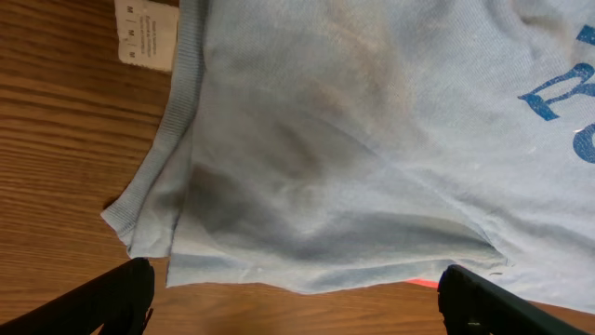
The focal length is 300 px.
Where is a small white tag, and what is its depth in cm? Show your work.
Location: (145, 18)
Endpoints: (118, 32), (176, 37)
Span in the image = sqrt((176 - 118)^2 + (37 - 32)^2) = 58 px
True span ≈ 2.3 cm
Depth = focal length * true span / span in the image = 300 * 2.3 / 58 = 11.9 cm
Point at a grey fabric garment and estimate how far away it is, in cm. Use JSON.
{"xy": [376, 161], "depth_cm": 17.1}
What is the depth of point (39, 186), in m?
0.165
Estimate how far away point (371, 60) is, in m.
0.138
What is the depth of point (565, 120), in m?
0.165
